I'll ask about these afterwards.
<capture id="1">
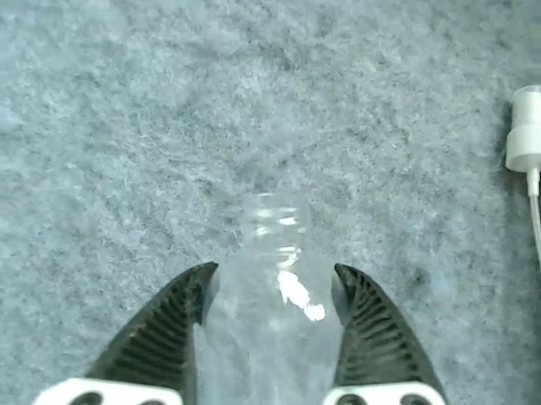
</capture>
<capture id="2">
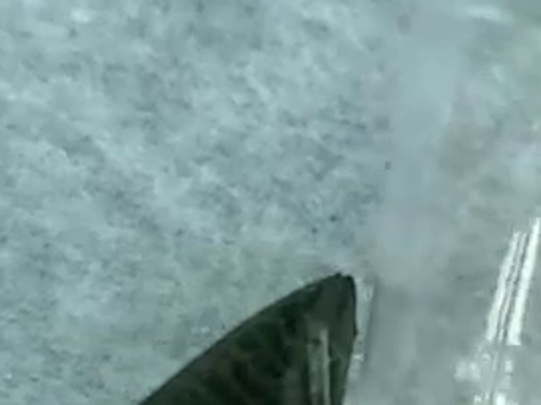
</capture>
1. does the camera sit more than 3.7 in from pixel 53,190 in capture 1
yes
